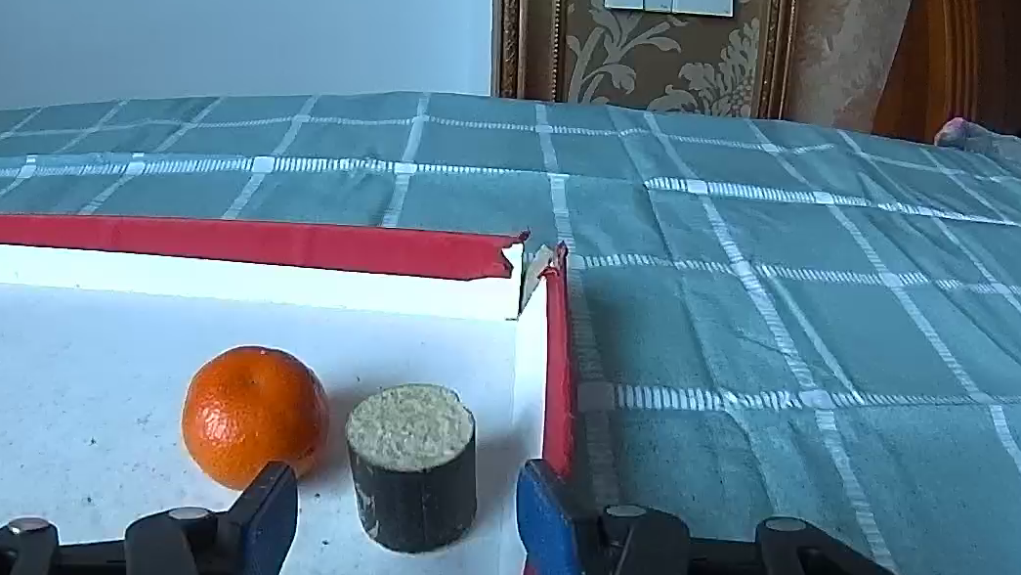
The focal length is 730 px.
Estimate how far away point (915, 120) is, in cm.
85.3
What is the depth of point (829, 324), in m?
0.293
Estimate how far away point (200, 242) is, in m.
0.299
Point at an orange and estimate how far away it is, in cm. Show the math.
Position in the image: (255, 404)
Opposite edges: (182, 430), (326, 399)
Apparent span = sqrt((326 - 182)^2 + (430 - 399)^2) = 147 px
True span ≈ 4.3 cm
Depth = focal length * true span / apparent span = 730 * 4.3 / 147 = 21.4 cm
